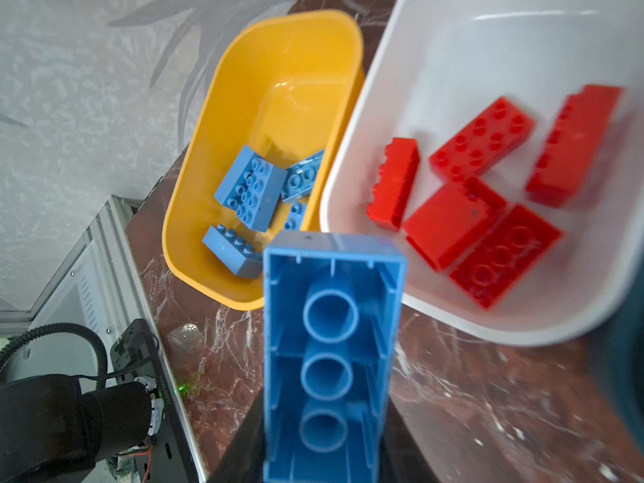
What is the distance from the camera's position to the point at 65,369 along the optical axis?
16.22 inches

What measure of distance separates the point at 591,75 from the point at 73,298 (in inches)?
26.63

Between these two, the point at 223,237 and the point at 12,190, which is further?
the point at 12,190

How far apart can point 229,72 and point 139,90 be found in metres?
0.185

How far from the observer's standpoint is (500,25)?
22.6 centimetres

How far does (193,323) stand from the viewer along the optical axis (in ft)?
1.054

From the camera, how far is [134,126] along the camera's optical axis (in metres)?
0.405

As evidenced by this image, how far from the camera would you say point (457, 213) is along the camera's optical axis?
165 mm

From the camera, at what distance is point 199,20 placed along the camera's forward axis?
0.365m

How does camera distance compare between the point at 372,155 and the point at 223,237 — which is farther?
the point at 223,237

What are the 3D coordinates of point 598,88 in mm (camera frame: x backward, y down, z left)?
(-166, -86, -165)

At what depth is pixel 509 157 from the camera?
0.679ft

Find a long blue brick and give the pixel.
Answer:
(331, 355)

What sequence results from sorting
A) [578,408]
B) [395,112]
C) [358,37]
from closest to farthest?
[578,408] < [358,37] < [395,112]

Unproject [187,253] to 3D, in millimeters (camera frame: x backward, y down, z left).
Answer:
(-280, 12, 140)

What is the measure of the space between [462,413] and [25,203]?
592 millimetres

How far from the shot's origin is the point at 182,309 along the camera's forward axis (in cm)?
33.3

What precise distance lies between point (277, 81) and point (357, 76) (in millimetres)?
147
